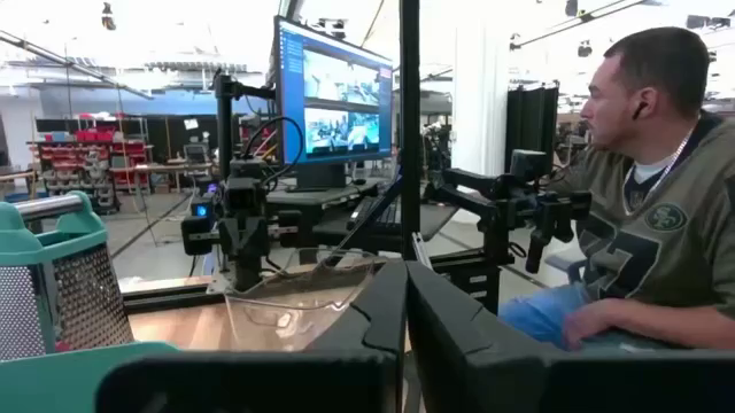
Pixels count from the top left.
- What's the distance from my viewpoint to the point at [59, 30] (feet)?
- Around 14.4 ft.
- how far is the point at [331, 44] from the point at [59, 30] in real life
(in feet)
- Around 16.7 ft.
- Please compare the point at [564, 25] and the point at [331, 44] and say which is nearer to the camera.
- The point at [331, 44].
